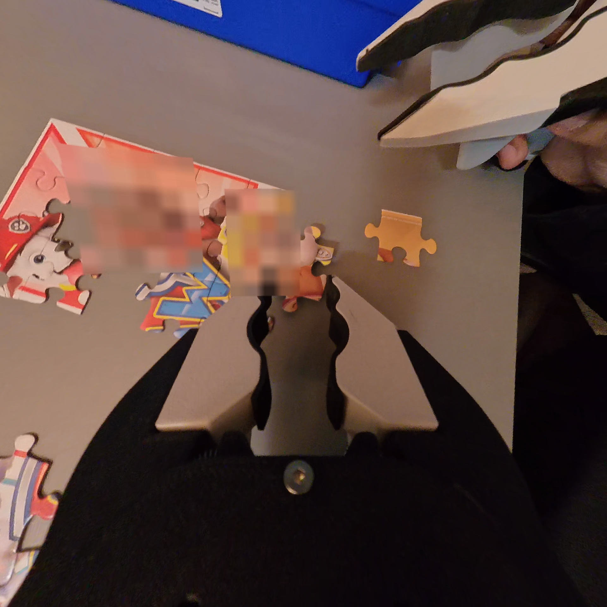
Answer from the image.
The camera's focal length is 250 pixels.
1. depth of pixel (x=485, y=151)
140 millimetres
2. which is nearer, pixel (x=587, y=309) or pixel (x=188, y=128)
Pixel (x=188, y=128)
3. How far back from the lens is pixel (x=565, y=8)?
112 millimetres
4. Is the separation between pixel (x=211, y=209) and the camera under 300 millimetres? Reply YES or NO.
YES
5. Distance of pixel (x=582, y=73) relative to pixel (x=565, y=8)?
48 millimetres
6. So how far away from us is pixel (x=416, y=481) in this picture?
50 millimetres
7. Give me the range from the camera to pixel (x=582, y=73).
95 millimetres
